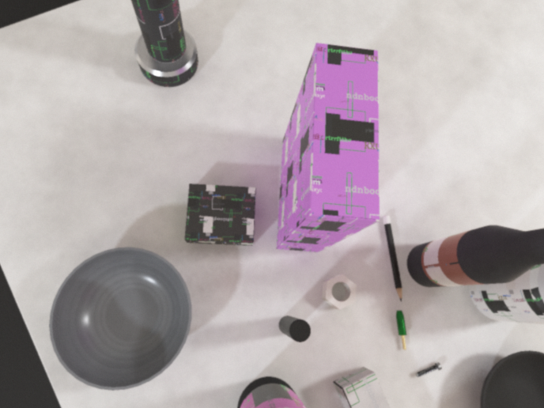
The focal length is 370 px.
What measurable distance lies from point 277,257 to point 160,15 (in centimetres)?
32.3

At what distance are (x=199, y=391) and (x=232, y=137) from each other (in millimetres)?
333

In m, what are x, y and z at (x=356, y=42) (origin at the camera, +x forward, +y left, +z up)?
(0.592, -0.134, 0.257)

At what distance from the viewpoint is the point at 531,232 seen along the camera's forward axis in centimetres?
32.6

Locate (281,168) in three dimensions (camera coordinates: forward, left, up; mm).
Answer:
(515, -14, 49)

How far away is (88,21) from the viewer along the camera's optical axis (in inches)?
21.55

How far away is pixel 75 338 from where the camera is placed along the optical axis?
16.49 inches

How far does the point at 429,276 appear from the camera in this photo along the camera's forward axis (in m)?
0.46

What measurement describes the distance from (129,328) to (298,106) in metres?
0.33

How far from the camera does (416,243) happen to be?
51.9 centimetres

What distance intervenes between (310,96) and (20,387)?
1.22m

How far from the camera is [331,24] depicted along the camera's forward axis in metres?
0.59

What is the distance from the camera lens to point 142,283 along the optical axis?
460mm

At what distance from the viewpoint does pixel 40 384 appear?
1.06 m

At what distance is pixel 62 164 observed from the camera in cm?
49.0

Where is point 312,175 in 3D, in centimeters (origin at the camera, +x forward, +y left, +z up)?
(30.1, -3.3, 2.3)
